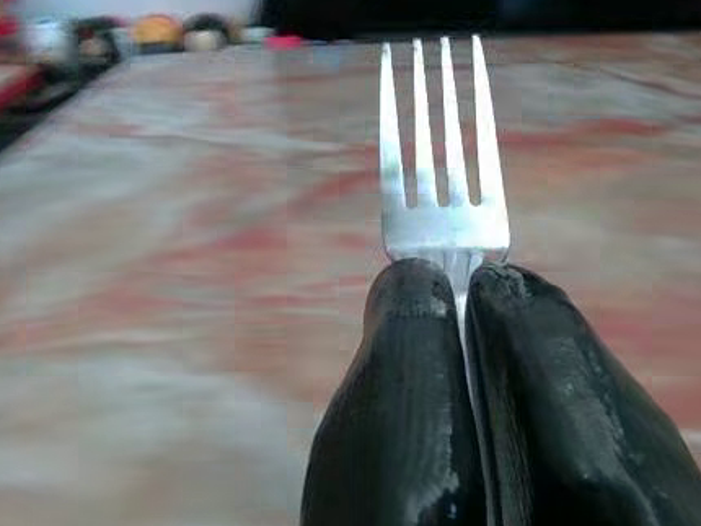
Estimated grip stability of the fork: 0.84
Point x=157, y=445 is how far from the camera, in millimeters? Answer in JSON.

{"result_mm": 232}

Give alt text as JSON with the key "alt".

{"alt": "A fork held between two black gripper fingers above a blurry, mottled red and beige surface"}

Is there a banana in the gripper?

No, the gripper is holding a fork.

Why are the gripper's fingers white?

They're black, not white.

At what distance from the camera does the fork at x=444, y=230 appear, in millimeters? Answer in JSON.

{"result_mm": 115}

In terms of distance from the camera, by what margin does point x=80, y=149 exceed point x=323, y=336, in millimeters? Answer in JSON.

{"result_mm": 242}

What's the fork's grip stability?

0.84

